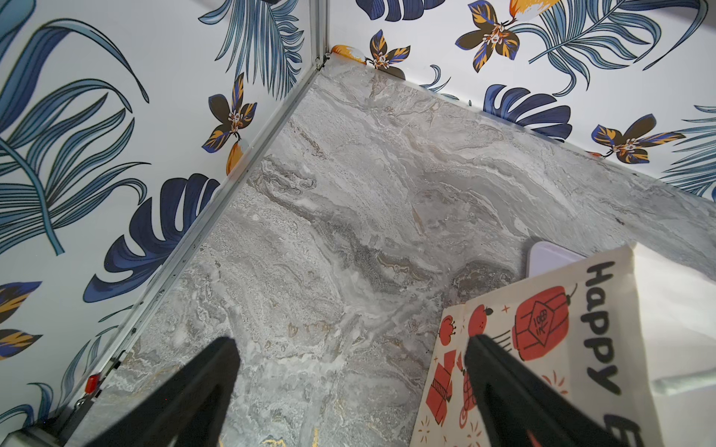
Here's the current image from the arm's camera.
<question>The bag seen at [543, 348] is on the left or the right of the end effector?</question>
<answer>Right</answer>
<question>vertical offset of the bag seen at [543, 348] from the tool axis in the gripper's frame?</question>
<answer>Down 2.7 inches</answer>
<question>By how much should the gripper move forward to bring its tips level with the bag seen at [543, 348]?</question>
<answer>2.0 inches</answer>
